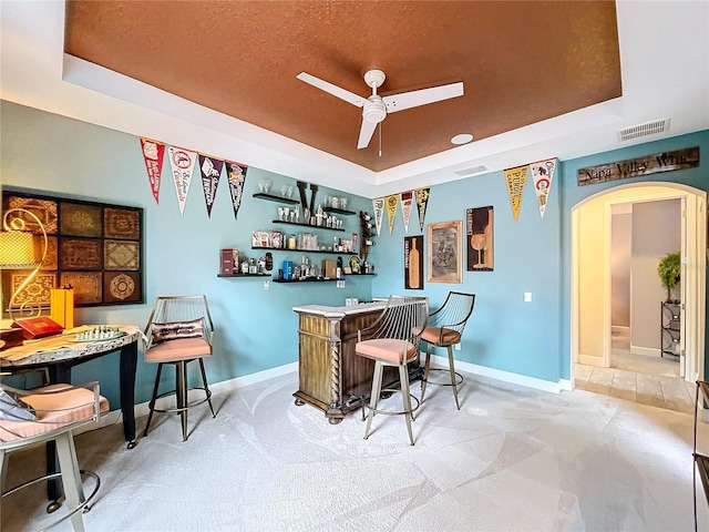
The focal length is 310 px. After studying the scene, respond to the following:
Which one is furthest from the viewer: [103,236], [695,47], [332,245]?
[332,245]

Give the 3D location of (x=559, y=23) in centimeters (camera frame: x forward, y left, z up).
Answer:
(180, -121, 142)

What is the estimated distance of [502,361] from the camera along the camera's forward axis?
3.85m

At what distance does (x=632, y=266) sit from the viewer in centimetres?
507

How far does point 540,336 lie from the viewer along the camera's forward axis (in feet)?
11.7

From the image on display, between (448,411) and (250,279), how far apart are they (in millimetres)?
2576

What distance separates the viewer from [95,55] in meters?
2.05

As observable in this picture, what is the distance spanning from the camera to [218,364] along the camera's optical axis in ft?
11.0

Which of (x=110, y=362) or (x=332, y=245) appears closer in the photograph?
(x=110, y=362)

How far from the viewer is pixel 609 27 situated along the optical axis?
5.92 feet

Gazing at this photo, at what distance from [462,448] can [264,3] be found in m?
3.16

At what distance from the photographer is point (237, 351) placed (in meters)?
3.52

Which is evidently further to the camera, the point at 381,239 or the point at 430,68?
the point at 381,239

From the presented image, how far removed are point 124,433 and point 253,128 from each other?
289 centimetres

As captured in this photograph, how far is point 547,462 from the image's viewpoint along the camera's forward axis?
2.14m

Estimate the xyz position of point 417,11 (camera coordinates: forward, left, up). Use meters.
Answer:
(1.70, -0.35, 1.41)

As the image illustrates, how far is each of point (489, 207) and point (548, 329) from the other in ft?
5.31

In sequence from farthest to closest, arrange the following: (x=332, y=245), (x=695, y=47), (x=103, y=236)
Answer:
(x=332, y=245) > (x=103, y=236) > (x=695, y=47)

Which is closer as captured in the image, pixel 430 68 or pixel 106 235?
pixel 430 68

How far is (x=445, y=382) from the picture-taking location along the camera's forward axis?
3727 mm

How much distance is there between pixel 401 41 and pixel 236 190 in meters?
2.37

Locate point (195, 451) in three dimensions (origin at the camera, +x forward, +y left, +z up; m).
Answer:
(2.27, 1.18, -1.38)

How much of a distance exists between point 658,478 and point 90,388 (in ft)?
11.3
